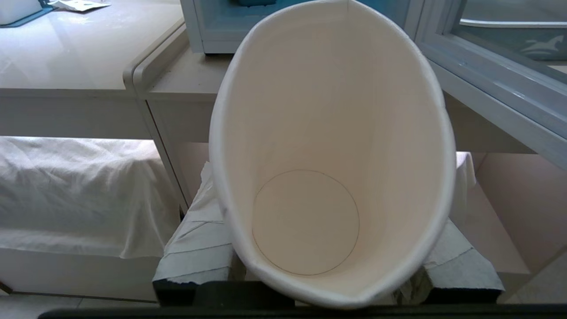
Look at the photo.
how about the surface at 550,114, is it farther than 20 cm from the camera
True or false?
true
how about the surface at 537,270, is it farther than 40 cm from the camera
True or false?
true
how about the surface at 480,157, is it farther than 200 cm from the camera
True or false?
false
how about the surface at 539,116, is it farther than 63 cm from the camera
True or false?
false
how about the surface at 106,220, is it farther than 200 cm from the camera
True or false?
false
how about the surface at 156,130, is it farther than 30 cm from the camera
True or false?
true
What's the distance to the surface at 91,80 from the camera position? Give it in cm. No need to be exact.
roughly 46 cm
